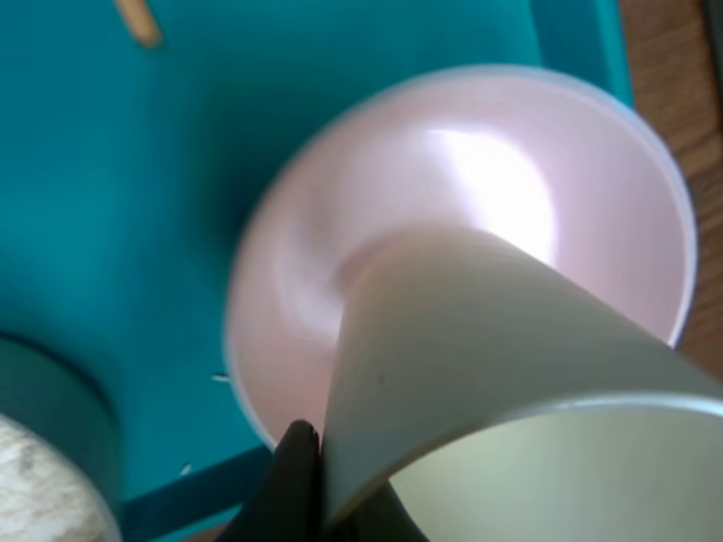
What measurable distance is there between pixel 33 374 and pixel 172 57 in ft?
0.337

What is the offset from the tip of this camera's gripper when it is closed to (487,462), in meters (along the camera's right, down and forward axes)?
(0.038, 0.012, 0.024)

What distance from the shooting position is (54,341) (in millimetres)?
155

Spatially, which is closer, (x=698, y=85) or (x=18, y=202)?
(x=18, y=202)

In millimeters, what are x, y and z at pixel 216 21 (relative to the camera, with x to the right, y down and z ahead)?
(-40, -69, 132)

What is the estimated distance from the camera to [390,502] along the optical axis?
0.209 feet

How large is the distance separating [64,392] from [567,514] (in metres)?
0.144

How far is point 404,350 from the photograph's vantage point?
3.40 inches

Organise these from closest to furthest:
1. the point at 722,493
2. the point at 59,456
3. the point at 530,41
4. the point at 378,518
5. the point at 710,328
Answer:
the point at 378,518 → the point at 722,493 → the point at 59,456 → the point at 530,41 → the point at 710,328

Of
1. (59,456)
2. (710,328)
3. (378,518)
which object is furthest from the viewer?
(710,328)

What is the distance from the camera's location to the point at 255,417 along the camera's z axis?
124 mm

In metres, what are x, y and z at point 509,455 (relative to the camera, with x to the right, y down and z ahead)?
(0.035, 0.044, 0.119)

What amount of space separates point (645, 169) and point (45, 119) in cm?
15.8

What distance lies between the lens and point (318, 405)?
144 millimetres

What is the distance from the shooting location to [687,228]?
12.4 centimetres

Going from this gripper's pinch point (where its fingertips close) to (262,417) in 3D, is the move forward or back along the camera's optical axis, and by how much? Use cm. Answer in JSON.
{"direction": "forward", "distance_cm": 3.0}

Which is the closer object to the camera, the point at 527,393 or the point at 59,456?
the point at 527,393

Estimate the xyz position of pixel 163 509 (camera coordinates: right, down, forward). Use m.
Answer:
(-0.076, 0.091, 0.180)

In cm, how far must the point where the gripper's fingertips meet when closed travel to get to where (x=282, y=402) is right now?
4.0

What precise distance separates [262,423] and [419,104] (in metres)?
0.088

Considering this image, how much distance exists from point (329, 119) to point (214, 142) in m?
0.035

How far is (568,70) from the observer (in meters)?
0.148

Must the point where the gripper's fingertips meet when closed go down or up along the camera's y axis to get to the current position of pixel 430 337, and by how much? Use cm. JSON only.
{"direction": "up", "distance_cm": 2.2}

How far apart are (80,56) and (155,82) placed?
2.1 cm

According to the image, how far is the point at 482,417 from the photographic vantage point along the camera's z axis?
6.3 cm

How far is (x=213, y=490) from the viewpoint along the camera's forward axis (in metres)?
0.179

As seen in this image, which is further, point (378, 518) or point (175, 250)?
point (175, 250)
